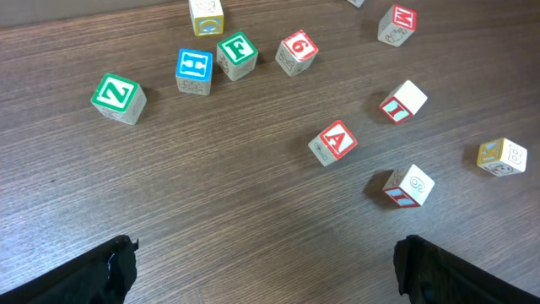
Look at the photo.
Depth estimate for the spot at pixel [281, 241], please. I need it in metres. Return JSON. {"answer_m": 0.251}
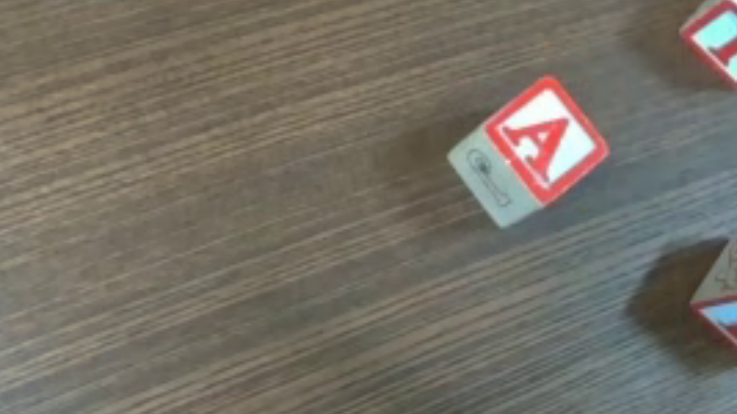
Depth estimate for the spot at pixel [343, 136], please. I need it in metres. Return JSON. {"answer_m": 0.276}
